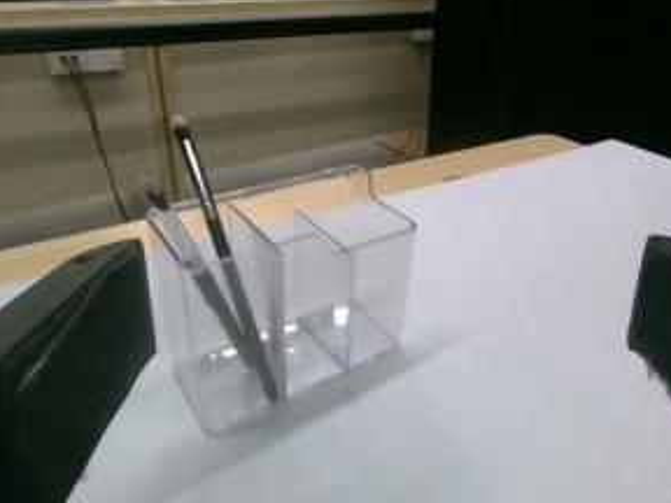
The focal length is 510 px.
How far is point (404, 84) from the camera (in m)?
1.90
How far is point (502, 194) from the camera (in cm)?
51.6
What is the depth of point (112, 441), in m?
0.25
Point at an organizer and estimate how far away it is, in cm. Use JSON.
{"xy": [320, 241], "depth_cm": 23.5}
